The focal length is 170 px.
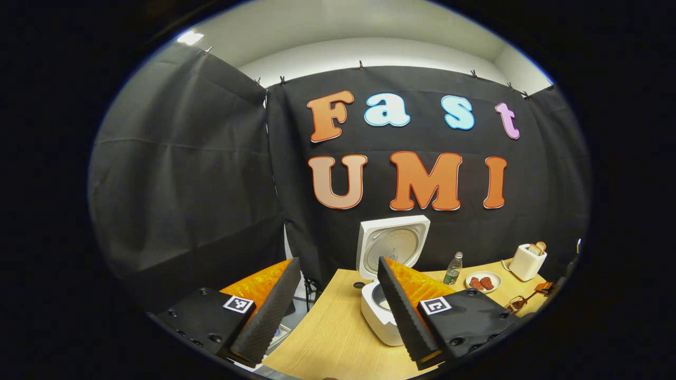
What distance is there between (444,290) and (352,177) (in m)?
0.757

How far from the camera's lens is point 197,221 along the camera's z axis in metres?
0.425

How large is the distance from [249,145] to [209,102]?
0.356 meters

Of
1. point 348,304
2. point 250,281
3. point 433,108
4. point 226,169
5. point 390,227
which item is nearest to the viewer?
point 250,281

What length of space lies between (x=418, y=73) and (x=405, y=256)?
1.055 m

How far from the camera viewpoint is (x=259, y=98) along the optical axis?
2.862 feet

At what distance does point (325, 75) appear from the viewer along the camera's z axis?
822mm

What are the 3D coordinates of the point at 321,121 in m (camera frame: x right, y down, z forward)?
(-0.090, -0.434, 0.848)

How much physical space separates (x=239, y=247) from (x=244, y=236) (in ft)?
0.219

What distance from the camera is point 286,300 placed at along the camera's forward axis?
0.320 feet

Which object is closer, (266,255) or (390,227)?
(390,227)

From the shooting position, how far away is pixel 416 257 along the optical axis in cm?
48.3

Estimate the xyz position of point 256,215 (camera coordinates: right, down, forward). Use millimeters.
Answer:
(-398, 135, 754)

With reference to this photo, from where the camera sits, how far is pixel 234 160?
0.655 metres

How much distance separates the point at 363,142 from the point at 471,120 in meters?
0.627

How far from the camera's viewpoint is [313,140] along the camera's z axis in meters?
0.871

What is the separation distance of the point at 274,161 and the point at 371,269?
833 millimetres

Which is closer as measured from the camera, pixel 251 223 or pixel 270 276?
pixel 270 276

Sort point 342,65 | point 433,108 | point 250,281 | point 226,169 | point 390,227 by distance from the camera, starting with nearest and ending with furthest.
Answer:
1. point 250,281
2. point 390,227
3. point 226,169
4. point 433,108
5. point 342,65

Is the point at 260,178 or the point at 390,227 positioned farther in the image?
the point at 260,178

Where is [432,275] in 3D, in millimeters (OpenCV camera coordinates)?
(480, 491, 658)

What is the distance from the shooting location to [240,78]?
0.649 meters

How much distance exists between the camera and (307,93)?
2.836ft
